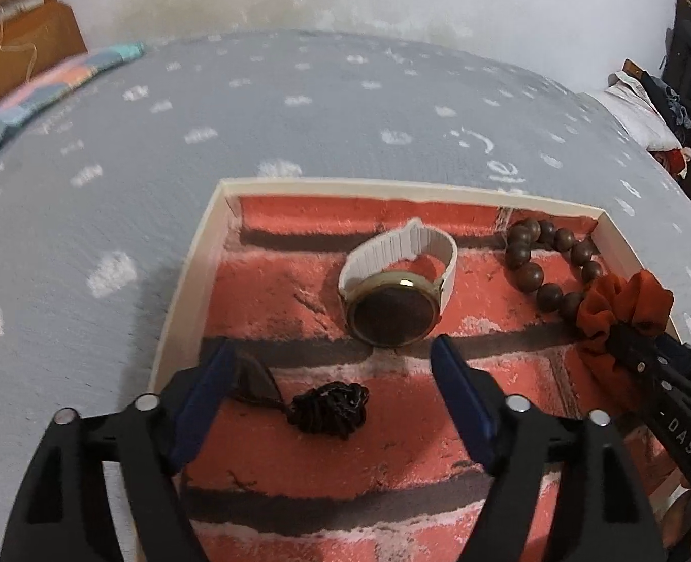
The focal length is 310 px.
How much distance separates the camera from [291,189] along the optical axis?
0.631 ft

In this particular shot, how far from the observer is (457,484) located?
115 millimetres

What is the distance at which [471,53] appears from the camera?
3.040 feet

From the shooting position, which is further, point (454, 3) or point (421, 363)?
point (454, 3)

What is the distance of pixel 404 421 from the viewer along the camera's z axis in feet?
0.439

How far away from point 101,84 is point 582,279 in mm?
950

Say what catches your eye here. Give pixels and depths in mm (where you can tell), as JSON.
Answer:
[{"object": "colourful pillow", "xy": [1, 124]}, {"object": "grey patterned bed cover", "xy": [281, 103], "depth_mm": 364}, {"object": "scrunchie", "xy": [621, 306]}, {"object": "brown bead bracelet", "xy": [553, 260]}, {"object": "shallow white box", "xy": [188, 287], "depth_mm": 138}, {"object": "small black hair tie", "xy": [328, 408]}]

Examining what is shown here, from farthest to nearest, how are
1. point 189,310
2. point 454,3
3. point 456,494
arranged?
point 454,3, point 189,310, point 456,494

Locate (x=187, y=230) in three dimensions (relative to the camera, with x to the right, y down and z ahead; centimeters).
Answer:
(-11.1, -3.4, 19.9)

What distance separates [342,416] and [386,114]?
1.208 feet

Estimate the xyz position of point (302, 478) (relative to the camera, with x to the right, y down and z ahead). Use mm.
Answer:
(-17, 84, 114)

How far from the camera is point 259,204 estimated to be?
196 millimetres

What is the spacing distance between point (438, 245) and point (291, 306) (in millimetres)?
91

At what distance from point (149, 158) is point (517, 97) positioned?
28.22 inches

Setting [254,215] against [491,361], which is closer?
[491,361]

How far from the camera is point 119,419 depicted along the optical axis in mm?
60

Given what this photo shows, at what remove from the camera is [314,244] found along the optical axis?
199 millimetres

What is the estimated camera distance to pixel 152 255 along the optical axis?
0.182 meters
